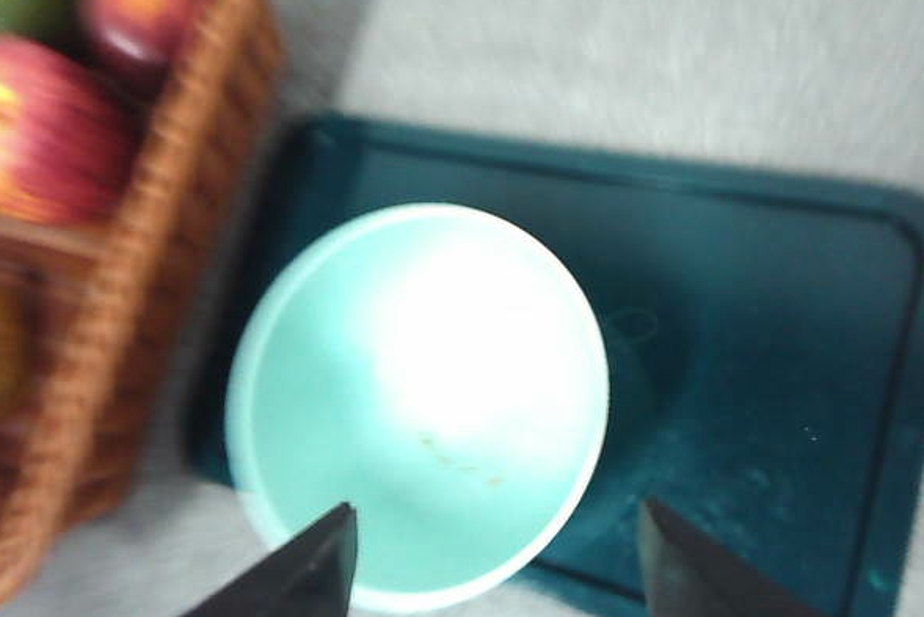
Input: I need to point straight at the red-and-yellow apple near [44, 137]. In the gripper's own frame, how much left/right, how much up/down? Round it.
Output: left by 7 inches / up by 2 inches
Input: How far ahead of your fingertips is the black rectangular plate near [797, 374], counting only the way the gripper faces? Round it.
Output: ~4 inches
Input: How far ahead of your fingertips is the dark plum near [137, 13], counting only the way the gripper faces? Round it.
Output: ~7 inches
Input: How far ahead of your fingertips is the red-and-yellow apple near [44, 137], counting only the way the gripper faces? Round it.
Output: ~7 inches
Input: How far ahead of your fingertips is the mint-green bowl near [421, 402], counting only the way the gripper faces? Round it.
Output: ~5 inches
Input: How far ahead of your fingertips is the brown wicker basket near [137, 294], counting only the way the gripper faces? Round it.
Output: ~6 inches
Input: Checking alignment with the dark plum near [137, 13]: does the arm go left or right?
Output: left
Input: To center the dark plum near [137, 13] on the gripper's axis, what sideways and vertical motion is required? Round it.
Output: left by 5 inches / up by 4 inches
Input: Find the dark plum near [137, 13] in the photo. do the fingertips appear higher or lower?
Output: lower
